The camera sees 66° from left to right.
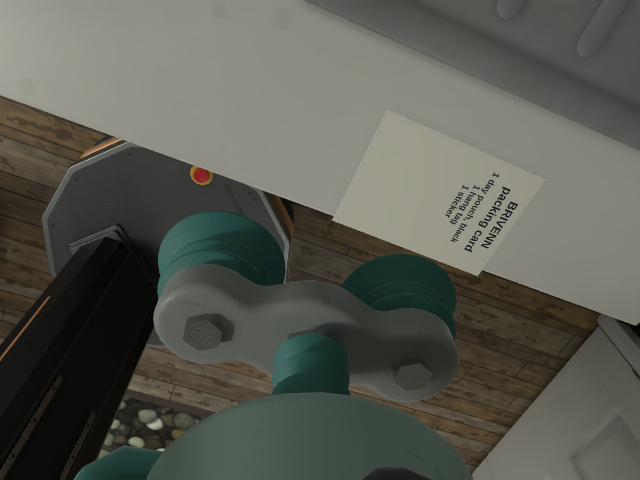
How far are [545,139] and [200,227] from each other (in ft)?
1.17

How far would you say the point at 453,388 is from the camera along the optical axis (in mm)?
1706

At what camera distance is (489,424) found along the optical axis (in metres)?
1.80

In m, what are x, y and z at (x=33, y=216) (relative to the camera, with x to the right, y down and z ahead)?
(-0.786, -0.065, 1.365)

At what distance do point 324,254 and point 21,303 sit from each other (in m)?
0.93

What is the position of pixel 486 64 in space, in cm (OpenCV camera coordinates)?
(11.6, -12.2, 34.7)

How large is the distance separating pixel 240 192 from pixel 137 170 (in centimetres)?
21.6

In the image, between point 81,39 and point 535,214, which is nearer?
point 81,39

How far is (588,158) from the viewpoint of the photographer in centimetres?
40.7

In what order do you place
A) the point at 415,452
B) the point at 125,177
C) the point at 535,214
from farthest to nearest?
the point at 125,177 > the point at 535,214 > the point at 415,452

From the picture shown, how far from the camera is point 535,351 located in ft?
5.34

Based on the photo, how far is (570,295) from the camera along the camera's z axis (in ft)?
1.55

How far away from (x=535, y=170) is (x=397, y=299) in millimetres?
341

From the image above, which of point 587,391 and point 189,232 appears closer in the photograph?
point 189,232

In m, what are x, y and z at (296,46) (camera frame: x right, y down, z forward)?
(-0.017, -0.141, 0.361)

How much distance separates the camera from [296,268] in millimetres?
1459

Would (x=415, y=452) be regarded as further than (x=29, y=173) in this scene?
No

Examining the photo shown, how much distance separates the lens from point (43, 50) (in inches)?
14.19

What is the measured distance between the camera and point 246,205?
1078mm

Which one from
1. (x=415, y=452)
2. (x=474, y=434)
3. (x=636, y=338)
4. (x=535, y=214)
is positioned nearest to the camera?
(x=415, y=452)

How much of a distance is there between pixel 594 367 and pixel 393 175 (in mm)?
1440

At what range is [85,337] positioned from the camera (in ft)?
2.89

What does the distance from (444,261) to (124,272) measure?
2.667ft
